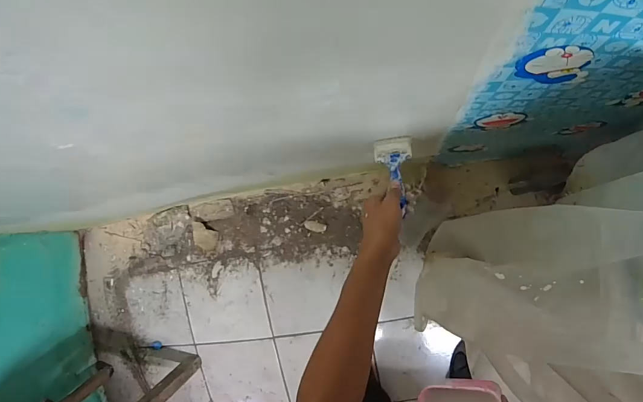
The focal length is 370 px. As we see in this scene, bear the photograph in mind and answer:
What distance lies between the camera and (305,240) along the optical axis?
111.6 centimetres

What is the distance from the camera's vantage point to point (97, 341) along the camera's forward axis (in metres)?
1.270

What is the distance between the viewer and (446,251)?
78.4 centimetres

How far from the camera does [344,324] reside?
18.02 inches

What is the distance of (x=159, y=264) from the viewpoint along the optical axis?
1.223 m

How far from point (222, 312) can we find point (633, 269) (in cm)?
115.9

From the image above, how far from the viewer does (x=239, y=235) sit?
1.155 m

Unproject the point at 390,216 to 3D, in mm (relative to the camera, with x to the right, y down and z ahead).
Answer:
(96, 22, 514)

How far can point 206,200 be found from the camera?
1.167 meters

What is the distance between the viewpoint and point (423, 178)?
1.012 meters

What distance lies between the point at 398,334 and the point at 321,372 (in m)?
0.729

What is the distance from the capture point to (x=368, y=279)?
47.7 cm

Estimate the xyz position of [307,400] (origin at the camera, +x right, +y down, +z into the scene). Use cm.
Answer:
(-2.5, 24.1, 41.0)

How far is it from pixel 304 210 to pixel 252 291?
12.02 inches

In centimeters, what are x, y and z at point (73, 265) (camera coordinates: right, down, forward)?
(-101.1, 22.7, 123.1)
